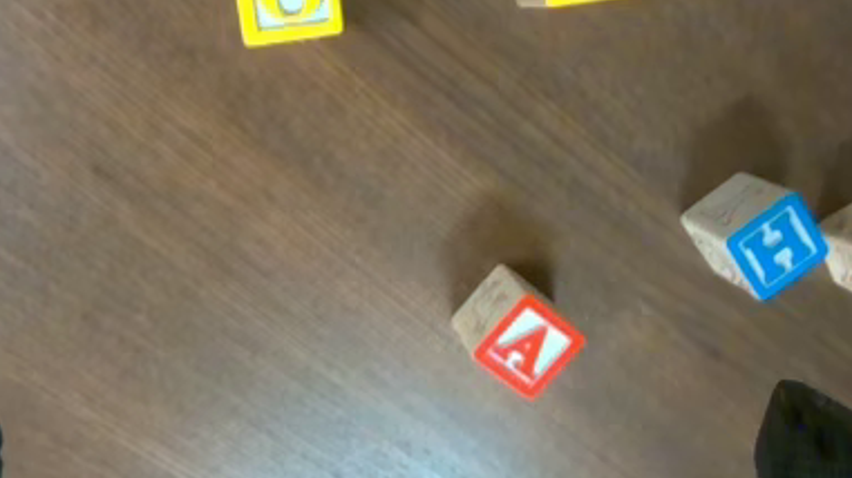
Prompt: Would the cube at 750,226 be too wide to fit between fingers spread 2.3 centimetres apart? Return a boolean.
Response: true

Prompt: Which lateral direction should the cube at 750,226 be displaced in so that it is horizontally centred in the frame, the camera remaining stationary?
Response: left

